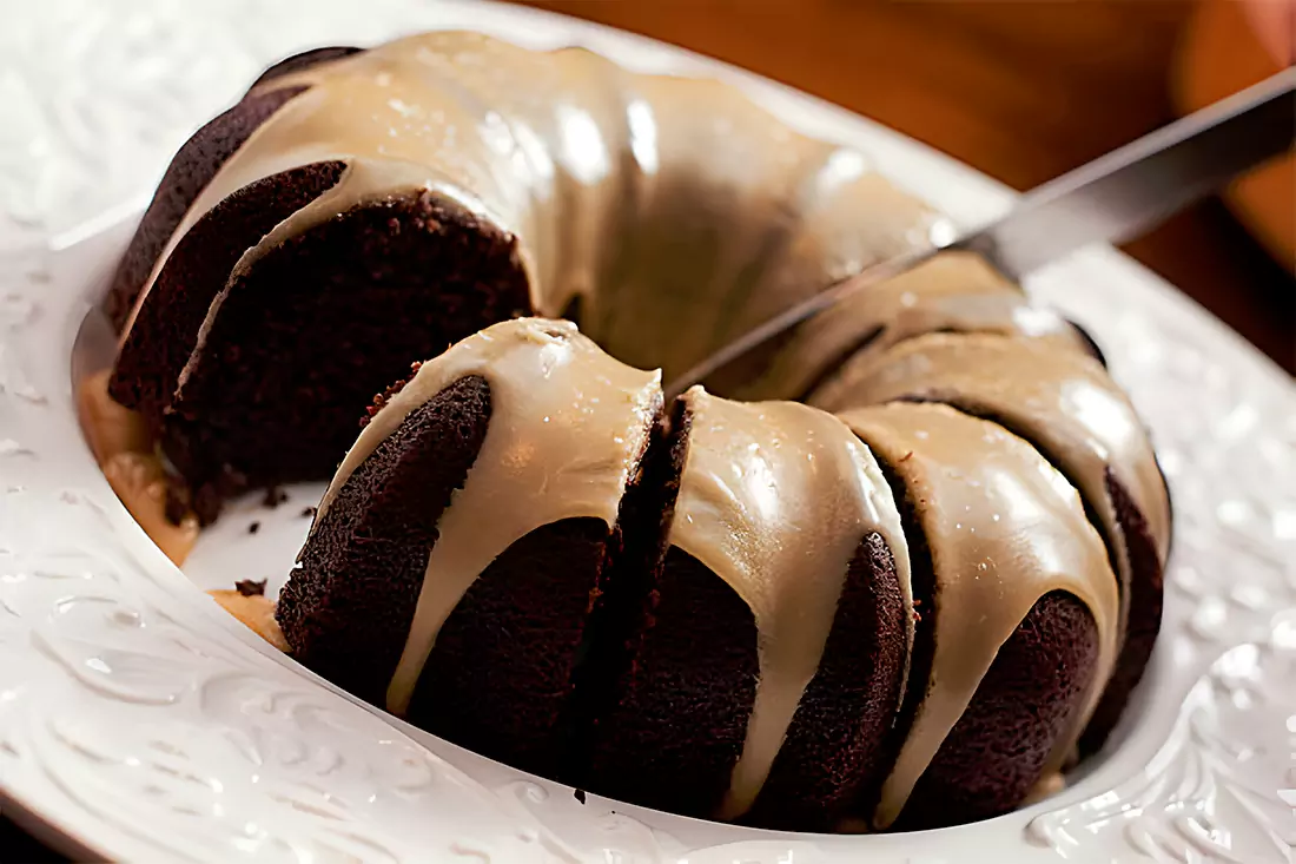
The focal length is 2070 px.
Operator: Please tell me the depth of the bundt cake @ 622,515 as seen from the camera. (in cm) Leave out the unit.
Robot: 41.8
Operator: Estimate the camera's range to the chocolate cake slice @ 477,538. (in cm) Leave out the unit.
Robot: 40.9
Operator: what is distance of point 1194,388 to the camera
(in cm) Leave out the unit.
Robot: 59.0
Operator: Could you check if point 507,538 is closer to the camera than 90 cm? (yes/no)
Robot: Yes
